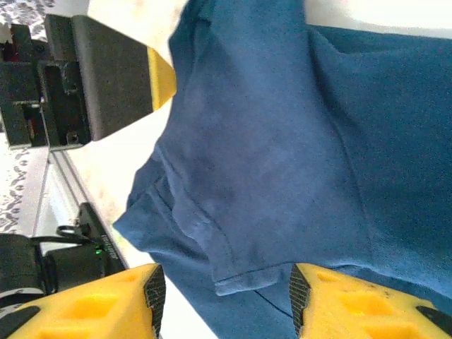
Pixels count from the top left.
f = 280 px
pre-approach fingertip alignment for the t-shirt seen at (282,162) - 3 centimeters right, 0 centimeters up
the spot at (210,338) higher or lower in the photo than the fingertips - lower
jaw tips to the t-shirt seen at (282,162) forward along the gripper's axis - 9 centimeters
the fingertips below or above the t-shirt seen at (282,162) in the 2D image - below
